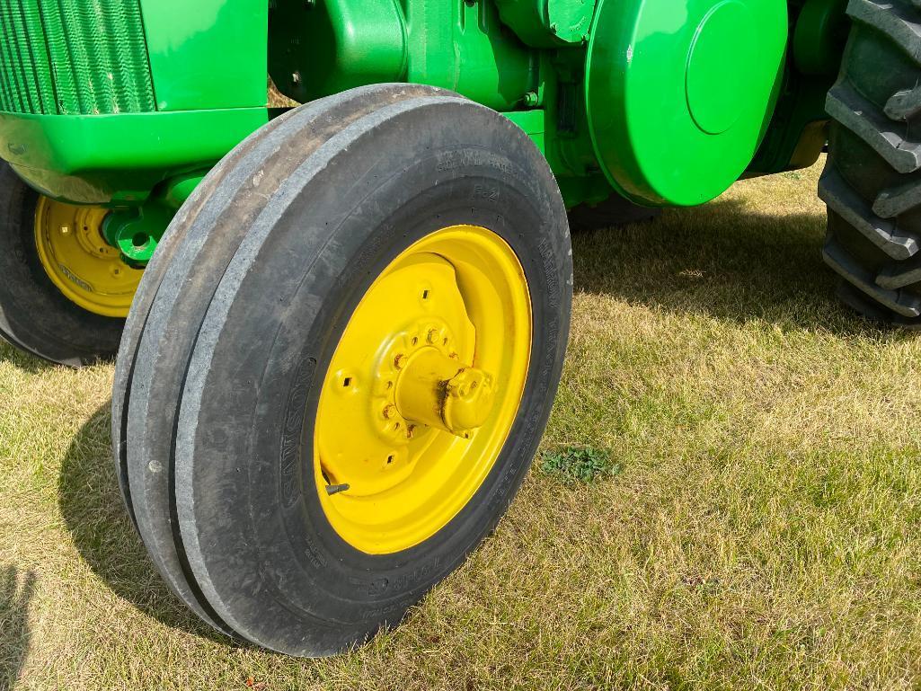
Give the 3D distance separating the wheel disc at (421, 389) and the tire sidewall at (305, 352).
0.9 ft
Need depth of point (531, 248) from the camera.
4.9 ft
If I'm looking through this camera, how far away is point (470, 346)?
5.2 ft
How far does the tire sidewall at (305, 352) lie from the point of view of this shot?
4.0 ft
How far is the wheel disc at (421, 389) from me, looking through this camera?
4.7 ft
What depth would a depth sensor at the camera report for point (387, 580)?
4.6 ft
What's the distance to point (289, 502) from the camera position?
4.1 ft
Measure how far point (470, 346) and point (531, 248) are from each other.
0.6 ft
